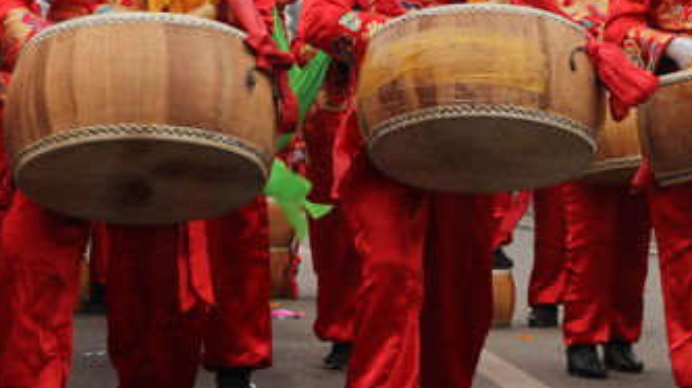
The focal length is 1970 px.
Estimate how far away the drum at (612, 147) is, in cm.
782.4
